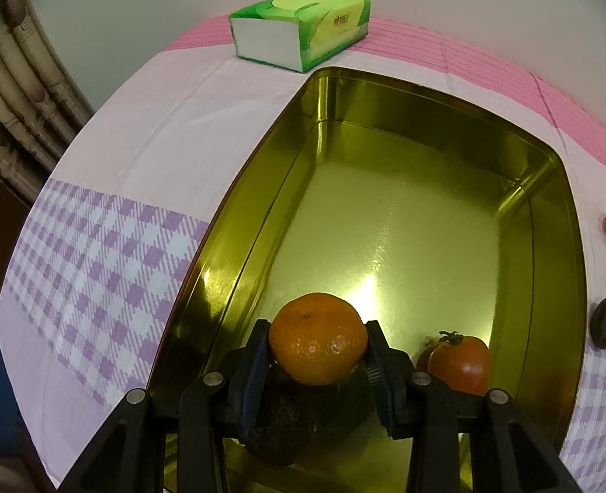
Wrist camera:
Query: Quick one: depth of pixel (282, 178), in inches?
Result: 6
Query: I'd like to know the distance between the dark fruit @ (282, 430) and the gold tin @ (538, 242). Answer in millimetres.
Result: 188
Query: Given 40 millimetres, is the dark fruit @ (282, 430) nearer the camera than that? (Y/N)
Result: N
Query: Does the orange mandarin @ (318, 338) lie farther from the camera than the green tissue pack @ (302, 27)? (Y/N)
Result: N
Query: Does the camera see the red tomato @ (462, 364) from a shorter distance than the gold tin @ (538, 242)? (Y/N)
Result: Y
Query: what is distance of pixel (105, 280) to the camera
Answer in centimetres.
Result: 15
